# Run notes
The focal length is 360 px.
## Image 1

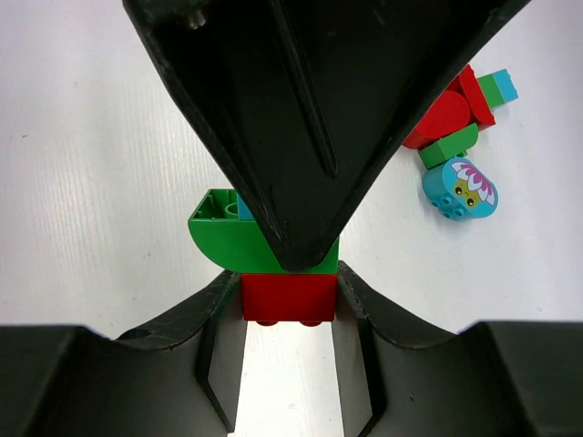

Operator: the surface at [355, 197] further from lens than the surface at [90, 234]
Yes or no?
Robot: No
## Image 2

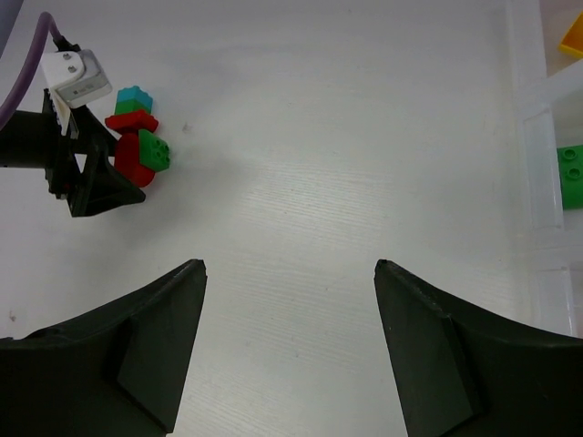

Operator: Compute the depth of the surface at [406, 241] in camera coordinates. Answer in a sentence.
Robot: Along the camera's viewing axis, the surface at [406, 241] is 12.9 in out.
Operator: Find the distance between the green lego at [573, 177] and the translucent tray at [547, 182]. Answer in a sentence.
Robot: The vector from the green lego at [573, 177] to the translucent tray at [547, 182] has a length of 1.0 in.
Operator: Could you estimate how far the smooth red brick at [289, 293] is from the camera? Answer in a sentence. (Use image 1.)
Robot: The distance from the camera to the smooth red brick at [289, 293] comes out to 4.7 in.
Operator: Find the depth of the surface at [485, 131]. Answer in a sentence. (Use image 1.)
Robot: The z-distance from the camera to the surface at [485, 131] is 14.4 in.
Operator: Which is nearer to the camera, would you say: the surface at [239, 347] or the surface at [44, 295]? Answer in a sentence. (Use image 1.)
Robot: For the surface at [239, 347] versus the surface at [44, 295], closer to the camera is the surface at [239, 347].
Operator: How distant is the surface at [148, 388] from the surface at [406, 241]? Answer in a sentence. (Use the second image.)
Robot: Between the surface at [406, 241] and the surface at [148, 388], the distance is 10.9 in.
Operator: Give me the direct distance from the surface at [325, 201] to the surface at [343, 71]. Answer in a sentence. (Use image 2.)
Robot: The distance separating the surface at [325, 201] and the surface at [343, 71] is roughly 5.9 in.
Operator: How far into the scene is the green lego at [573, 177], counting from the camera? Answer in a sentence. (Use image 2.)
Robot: The camera depth at the green lego at [573, 177] is 10.6 in.
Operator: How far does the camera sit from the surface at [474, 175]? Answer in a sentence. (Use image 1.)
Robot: Along the camera's viewing axis, the surface at [474, 175] is 12.6 in out.
